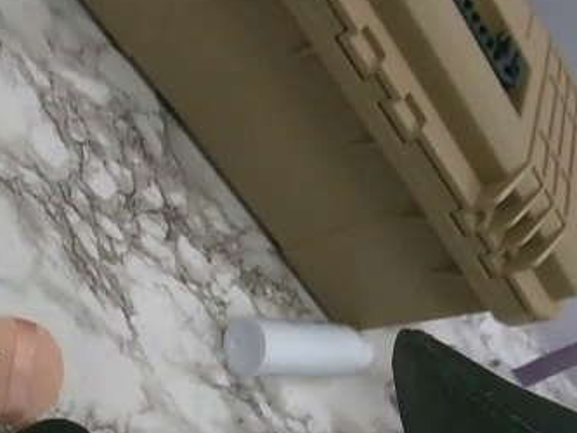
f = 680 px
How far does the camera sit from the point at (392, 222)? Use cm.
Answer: 50.5 cm
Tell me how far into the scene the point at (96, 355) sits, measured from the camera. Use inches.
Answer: 16.3 in
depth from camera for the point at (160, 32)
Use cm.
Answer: 48.0 cm
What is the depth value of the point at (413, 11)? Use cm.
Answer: 41.1 cm
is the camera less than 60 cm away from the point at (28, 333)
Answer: Yes
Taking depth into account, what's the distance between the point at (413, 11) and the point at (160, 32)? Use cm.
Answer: 17.7 cm
